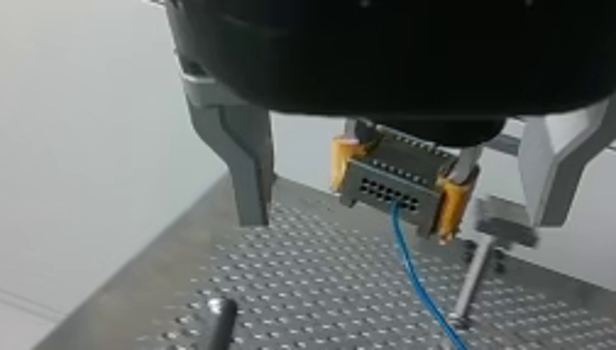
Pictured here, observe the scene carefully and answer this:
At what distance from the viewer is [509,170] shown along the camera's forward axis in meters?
1.16

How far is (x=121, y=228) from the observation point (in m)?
1.41

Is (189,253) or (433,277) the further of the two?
(433,277)

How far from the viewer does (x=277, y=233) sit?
660mm

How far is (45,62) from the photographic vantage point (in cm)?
132.2

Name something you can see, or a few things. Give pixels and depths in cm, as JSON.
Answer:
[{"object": "block", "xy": [407, 179], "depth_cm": 32.4}]

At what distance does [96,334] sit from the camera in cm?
47.9

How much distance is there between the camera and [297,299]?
571mm

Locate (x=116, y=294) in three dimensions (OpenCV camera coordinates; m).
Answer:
(-0.132, 0.082, 0.520)

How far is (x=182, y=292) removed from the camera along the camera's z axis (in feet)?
1.78

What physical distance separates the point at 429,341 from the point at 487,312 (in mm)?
88

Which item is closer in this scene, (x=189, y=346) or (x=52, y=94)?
(x=189, y=346)

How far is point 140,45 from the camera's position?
1.26 metres

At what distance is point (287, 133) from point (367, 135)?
921 mm

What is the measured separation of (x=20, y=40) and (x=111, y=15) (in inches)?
7.17

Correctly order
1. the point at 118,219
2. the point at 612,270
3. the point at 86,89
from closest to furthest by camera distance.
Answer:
the point at 612,270 < the point at 86,89 < the point at 118,219

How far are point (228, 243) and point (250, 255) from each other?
0.077ft

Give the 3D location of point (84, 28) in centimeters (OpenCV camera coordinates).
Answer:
(-37.7, -24.8, 127.9)
